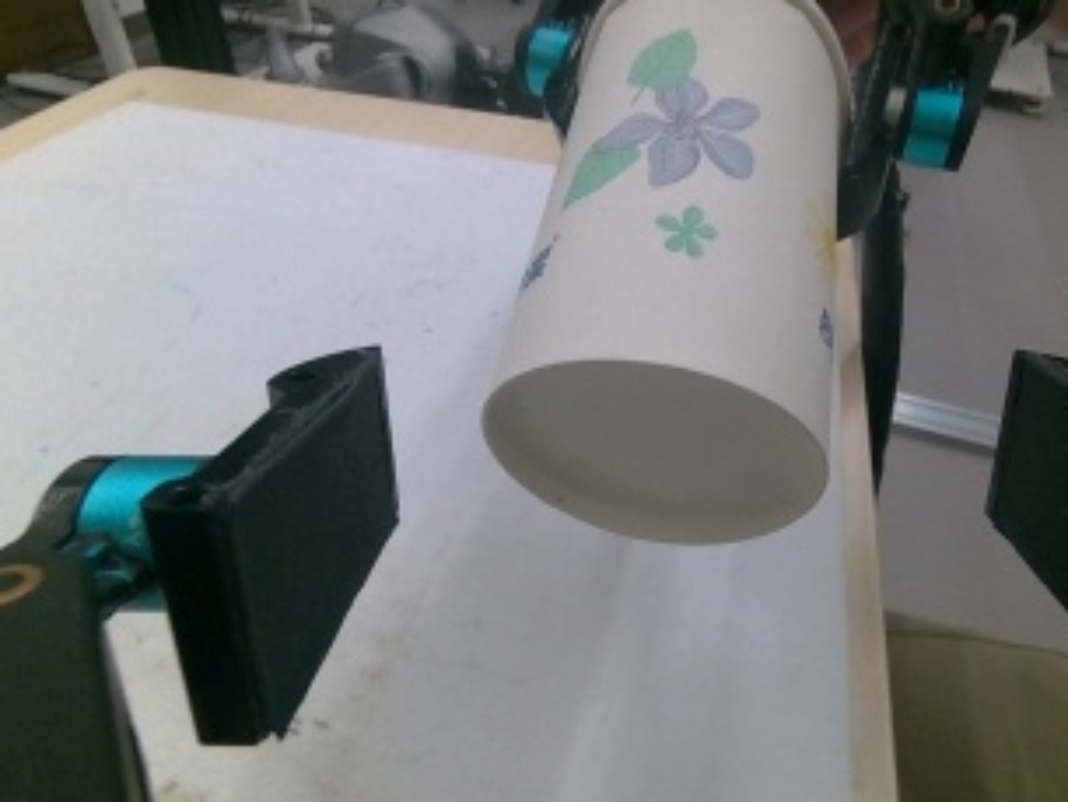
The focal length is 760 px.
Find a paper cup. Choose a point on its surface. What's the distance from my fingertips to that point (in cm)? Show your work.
Where the fingertips would meet: at (688, 431), depth ≈ 11.4 cm
Paper cup: at (656, 408), depth ≈ 10.5 cm
Forward = object depth - fingertip depth = 10.5 - 11.4 = -0.9 cm
Right of the fingertips ≈ -0.5 cm
Down from the fingertips ≈ -0.4 cm
Distance = √(forward² + right² + down²) = √((-0.9)² + (-0.5)² + (-0.4)²) = 1.1 cm
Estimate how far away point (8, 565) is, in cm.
6.5
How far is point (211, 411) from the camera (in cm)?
31.1
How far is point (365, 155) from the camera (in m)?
0.497
